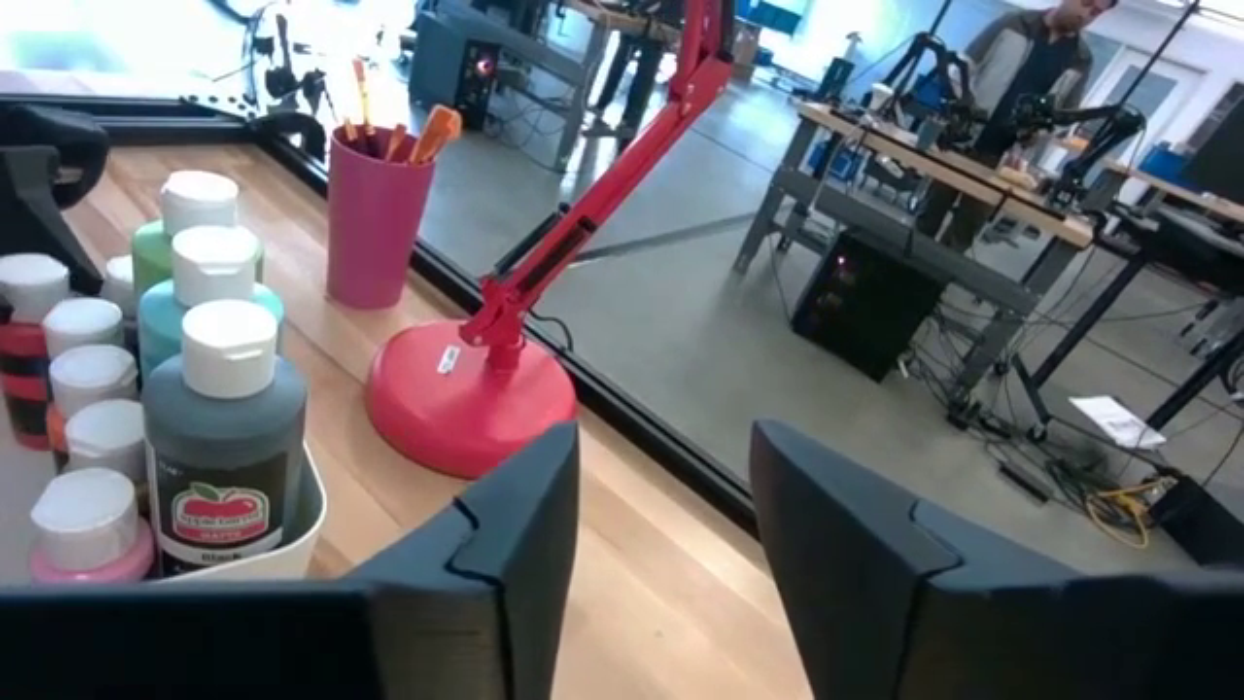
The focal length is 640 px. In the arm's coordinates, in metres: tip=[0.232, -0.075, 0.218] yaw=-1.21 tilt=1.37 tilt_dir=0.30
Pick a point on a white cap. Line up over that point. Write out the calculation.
White cap: pixel (84, 514)
Spot straight below the gripper: below the picture
Gap right in the picture ≈ -0.155 m
Gap up in the picture ≈ 0.060 m
Picture right, in the arm's axes = (cos(yaw), sin(yaw)) = (cos(-1.21), sin(-1.21)) = (0.353, -0.936)
Picture up, in the arm's axes = (-sin(yaw), cos(yaw)) = (0.936, 0.353)
Move = gap right × picture right + gap up × picture up = -0.155 × (0.353, -0.936) + 0.060 × (0.936, 0.353) = (0.001, 0.166) m
Goal = tip + move = (0.232, -0.075) + (0.001, 0.166) = (0.233, 0.091) m
Distance to move = √(0.001² + 0.166²) = 0.166 m
Lined up to begin with (within 0.02 m)? 0.166 ≥ 0.02, so no
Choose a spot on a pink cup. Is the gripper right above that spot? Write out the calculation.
Pink cup: pixel (378, 191)
Spot straight below the gripper: below the picture
Gap right in the picture ≈ -0.157 m
Gap up in the picture ≈ 0.364 m
Picture right, in the arm's axes = (cos(yaw), sin(yaw)) = (cos(-1.21), sin(-1.21)) = (0.353, -0.936)
Picture up, in the arm's axes = (-sin(yaw), cos(yaw)) = (0.936, 0.353)
Move = gap right × picture right + gap up × picture up = -0.157 × (0.353, -0.936) + 0.364 × (0.936, 0.353) = (0.285, 0.275) m
Goal = tip + move = (0.232, -0.075) + (0.285, 0.275) = (0.517, 0.200) m
Distance to move = √(0.285² + 0.275²) = 0.396 m
Lined up (within 0.02 m)? 0.396 ≥ 0.02, so no
